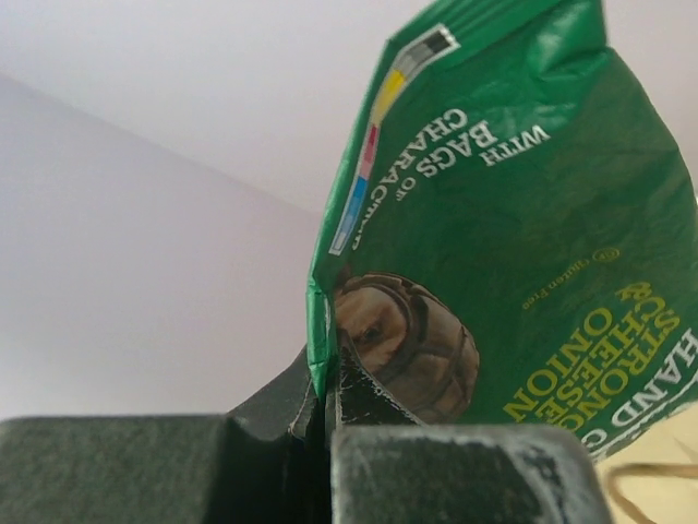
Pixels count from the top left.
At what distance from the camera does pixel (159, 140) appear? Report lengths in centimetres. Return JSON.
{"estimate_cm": 44.1}
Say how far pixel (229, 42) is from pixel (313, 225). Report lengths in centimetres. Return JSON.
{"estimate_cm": 24.5}
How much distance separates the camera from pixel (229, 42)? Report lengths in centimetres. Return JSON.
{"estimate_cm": 34.2}
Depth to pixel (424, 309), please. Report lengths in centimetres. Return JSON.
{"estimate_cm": 14.1}
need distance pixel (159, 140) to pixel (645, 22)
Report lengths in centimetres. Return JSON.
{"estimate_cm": 44.7}
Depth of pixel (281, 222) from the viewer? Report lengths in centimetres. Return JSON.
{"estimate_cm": 51.3}
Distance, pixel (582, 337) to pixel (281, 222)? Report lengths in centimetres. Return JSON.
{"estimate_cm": 39.9}
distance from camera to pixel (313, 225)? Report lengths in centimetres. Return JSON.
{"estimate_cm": 54.3}
